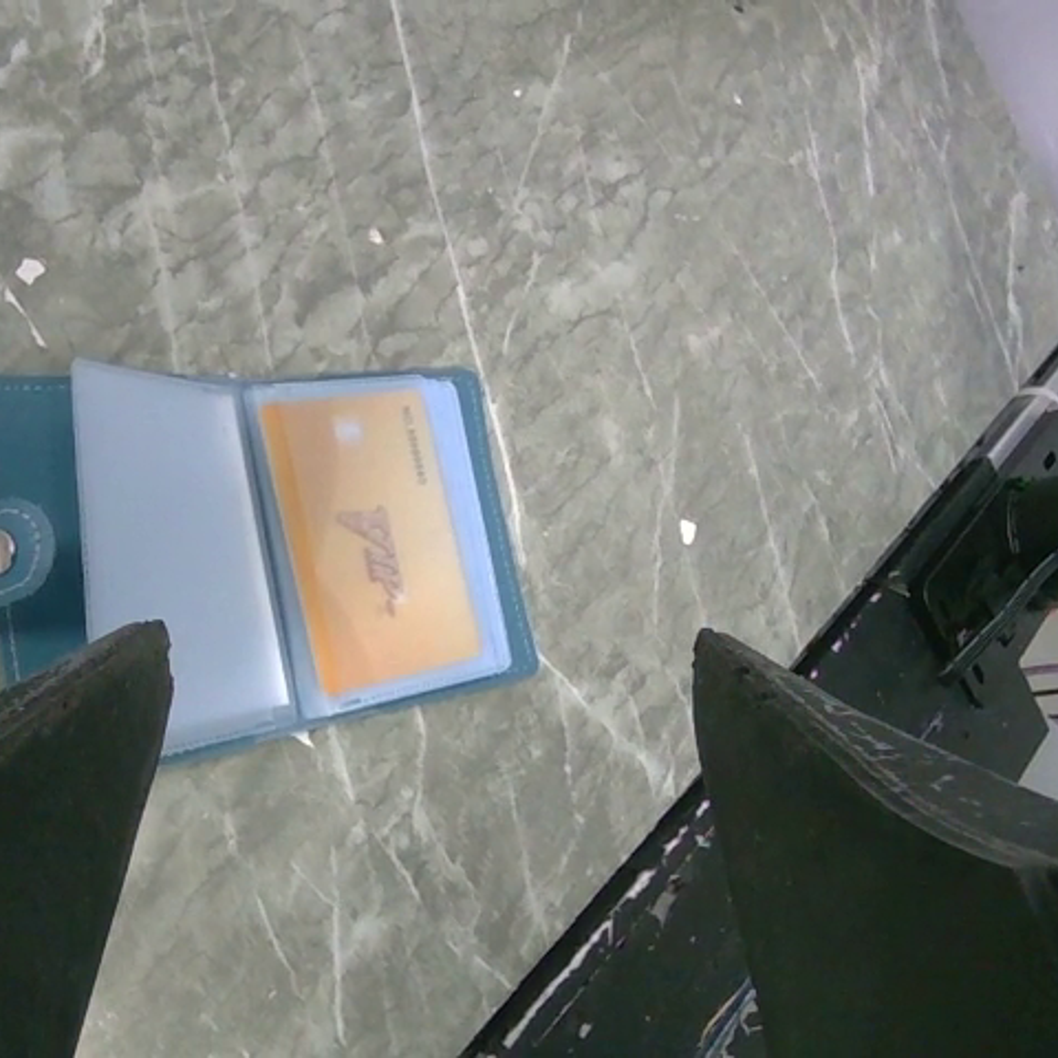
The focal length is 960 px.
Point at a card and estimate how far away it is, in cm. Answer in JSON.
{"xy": [362, 501], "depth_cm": 28.3}
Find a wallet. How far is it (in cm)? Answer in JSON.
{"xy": [252, 512], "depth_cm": 26.6}
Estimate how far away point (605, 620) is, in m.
0.340
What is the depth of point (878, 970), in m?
0.082
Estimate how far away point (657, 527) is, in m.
0.363
